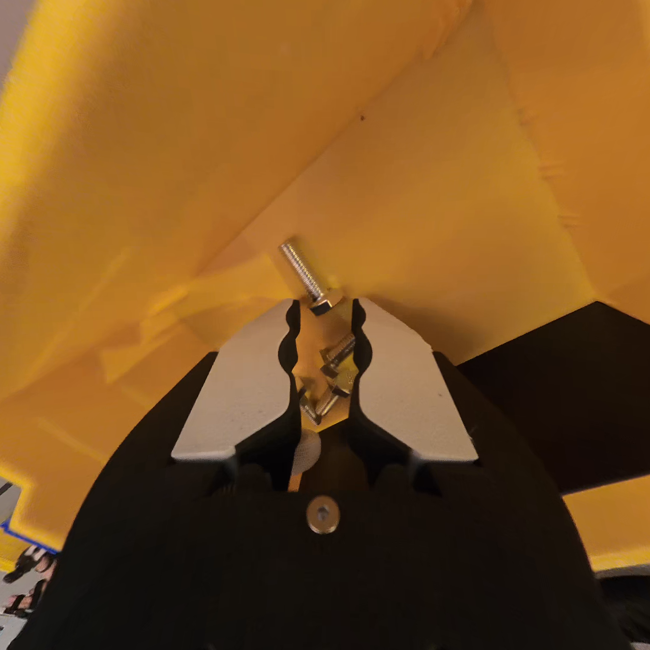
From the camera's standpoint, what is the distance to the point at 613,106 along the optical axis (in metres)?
0.07

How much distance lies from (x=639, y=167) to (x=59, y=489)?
205 millimetres

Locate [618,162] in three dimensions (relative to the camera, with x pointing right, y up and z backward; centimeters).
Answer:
(8.5, 4.7, -7.9)

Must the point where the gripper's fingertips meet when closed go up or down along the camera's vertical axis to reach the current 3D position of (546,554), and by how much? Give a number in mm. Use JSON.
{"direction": "down", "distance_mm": 50}

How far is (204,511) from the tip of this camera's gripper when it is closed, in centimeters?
10.6

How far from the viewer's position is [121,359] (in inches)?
5.02

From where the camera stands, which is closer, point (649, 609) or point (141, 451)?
point (141, 451)

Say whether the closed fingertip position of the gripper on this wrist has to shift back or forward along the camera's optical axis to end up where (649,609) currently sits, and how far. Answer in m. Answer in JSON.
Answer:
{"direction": "forward", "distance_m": 0.117}

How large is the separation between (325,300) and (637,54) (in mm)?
111

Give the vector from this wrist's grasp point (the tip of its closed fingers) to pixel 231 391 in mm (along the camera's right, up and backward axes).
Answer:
(-27, -30, 65)

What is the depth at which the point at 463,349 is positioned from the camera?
5.96 inches

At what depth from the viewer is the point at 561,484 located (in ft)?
0.30

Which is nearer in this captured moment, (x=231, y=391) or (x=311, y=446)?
(x=231, y=391)

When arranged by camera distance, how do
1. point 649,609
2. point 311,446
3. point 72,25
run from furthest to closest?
1. point 649,609
2. point 311,446
3. point 72,25

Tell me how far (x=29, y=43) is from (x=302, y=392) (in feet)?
0.51

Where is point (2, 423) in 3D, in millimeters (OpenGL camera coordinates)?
(-108, -33, -91)

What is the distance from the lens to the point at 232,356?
3.59 inches

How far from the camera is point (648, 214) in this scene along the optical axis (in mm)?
81

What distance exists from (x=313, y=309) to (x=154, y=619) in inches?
4.39

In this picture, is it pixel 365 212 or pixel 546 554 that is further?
pixel 365 212

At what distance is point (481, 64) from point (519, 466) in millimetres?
129

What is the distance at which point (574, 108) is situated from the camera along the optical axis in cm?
8.0

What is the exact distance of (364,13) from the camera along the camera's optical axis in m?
0.06

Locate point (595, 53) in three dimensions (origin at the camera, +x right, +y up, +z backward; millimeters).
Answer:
(66, 66, -67)

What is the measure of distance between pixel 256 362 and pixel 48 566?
7.238ft

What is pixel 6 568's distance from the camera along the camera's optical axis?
146.3 centimetres

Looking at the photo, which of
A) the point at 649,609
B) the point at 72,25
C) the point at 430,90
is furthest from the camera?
the point at 649,609
